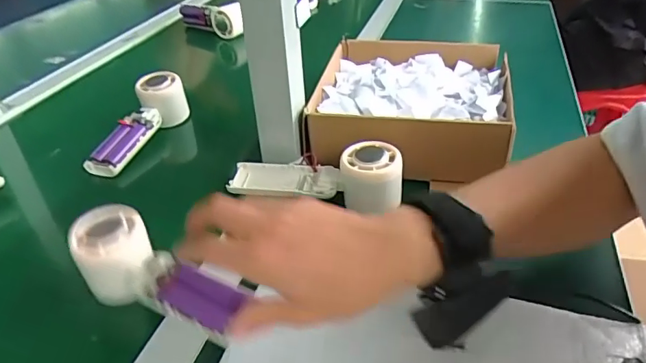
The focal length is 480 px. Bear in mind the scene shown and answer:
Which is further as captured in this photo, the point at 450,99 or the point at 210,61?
the point at 210,61

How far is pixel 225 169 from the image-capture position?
1.55 metres

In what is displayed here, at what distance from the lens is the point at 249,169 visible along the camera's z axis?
0.48 m

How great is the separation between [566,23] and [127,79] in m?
1.14

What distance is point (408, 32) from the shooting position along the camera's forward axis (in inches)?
39.51

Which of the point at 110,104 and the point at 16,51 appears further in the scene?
the point at 16,51

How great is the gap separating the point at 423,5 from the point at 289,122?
0.63 m

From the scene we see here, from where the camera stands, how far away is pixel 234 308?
0.34 m

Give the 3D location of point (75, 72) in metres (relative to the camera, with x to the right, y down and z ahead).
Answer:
(-0.406, -0.178, 0.782)

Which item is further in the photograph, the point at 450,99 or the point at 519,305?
the point at 450,99

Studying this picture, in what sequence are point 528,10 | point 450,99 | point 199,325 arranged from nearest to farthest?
point 199,325
point 450,99
point 528,10

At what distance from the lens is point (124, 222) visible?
384mm

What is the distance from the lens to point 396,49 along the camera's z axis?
2.044 ft

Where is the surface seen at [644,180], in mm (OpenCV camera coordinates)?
(217, -1, 321)

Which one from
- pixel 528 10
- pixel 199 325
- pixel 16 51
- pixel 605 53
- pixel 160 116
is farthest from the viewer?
pixel 605 53

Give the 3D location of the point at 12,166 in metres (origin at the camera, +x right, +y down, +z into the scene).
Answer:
(-0.439, -0.021, 0.673)

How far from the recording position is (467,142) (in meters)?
0.45

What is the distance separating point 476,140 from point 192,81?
3.420ft

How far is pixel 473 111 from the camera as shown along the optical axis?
0.49 metres

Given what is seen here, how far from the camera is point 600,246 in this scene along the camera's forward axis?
35.9cm

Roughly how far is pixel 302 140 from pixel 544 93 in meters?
0.60

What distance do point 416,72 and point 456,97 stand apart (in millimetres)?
68

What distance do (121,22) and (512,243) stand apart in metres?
1.30
